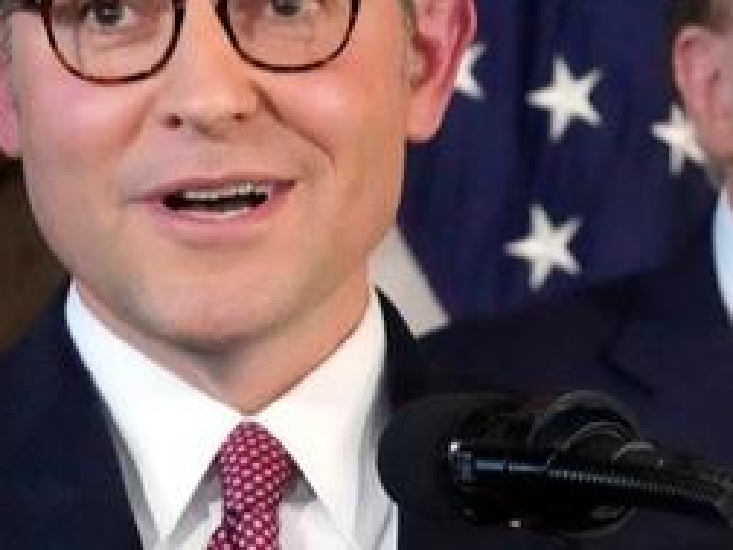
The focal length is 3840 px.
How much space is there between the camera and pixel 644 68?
3888 mm

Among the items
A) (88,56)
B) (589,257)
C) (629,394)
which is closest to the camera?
(88,56)

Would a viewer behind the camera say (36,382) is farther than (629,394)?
No

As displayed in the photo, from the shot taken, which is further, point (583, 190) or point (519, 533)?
point (583, 190)

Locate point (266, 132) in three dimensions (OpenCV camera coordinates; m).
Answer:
(-0.06, -0.08, 2.14)

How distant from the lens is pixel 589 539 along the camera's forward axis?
219cm

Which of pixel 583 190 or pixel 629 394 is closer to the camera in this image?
pixel 629 394

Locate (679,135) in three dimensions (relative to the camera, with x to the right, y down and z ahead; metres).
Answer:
(0.32, -0.14, 3.89)

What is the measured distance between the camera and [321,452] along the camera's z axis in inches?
86.0

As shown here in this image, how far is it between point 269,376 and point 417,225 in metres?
1.68

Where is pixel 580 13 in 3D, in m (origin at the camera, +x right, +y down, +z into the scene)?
(0.22, -0.26, 3.89)

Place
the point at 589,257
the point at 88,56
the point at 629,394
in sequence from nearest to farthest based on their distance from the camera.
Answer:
the point at 88,56
the point at 629,394
the point at 589,257

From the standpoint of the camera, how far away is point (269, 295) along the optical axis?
2.14 m

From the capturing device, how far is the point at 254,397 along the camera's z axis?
2.20 m

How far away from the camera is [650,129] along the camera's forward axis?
3.88 m

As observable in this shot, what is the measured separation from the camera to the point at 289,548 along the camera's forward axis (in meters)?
2.17

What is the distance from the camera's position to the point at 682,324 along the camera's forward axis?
3227 millimetres

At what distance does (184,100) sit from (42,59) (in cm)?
10

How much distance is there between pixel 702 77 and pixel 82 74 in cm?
129

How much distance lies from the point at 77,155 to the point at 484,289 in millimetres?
1732

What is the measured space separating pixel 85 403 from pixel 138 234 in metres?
0.11

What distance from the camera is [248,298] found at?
2138mm

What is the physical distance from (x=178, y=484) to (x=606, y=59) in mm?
1779
